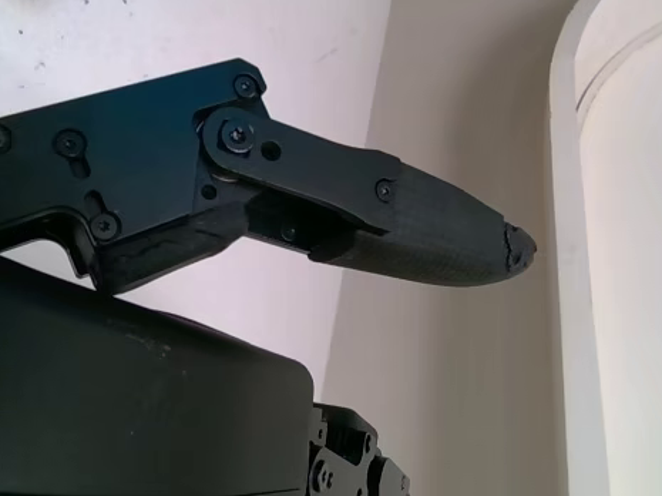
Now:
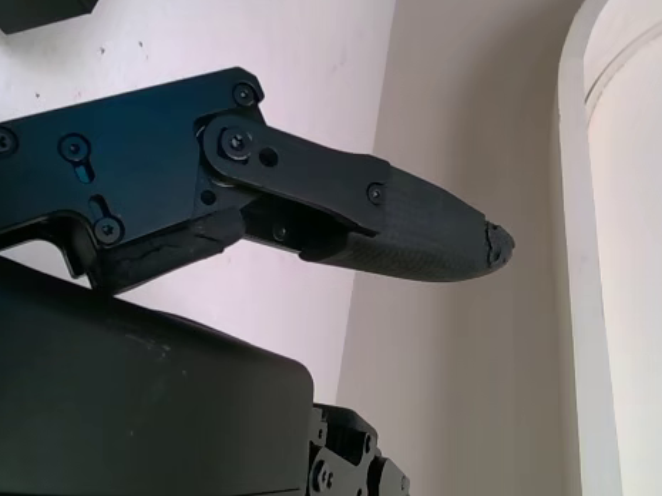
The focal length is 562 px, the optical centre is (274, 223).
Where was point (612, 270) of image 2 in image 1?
[605, 268]
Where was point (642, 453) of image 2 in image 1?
[634, 452]
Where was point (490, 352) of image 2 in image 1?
[480, 348]
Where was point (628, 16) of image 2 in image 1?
[621, 19]
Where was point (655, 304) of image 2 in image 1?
[648, 302]
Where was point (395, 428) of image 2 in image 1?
[384, 423]
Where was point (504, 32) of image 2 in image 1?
[499, 35]
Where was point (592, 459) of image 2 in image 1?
[580, 450]
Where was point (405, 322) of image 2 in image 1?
[396, 318]
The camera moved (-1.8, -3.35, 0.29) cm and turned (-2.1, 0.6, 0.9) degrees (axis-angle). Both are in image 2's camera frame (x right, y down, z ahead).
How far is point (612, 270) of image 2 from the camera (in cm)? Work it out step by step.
In image 1: (605, 268)
Lens distortion: small
Corrected for the turn = (605, 268) rotated by (2.1, -0.6, -0.9) degrees = (597, 242)
Disparity in y = 242 - 270 = -28 px
Pixels from centre = 242 - 223 = 19 px
Depth = (focal length * move down - pixels from centre * move ahead) / disparity = (562 * (-3.35) - 19 * 0.29) / (-28) = (-1882.7 - 5.51) / (-28) = -1888.21 / (-28) = 67.4 cm
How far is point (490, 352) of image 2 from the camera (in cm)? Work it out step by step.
In image 1: (480, 348)
Lens distortion: small
Corrected for the turn = (480, 348) rotated by (2.1, -0.6, -0.9) degrees = (474, 323)
Disparity in y = 323 - 352 = -29 px
Pixels from centre = 323 - 223 = 100 px
Depth = (focal length * move down - pixels from centre * move ahead) / disparity = (562 * (-3.35) - 100 * 0.29) / (-29) = (-1882.7 - 29) / (-29) = -1911.7 / (-29) = 65.9 cm
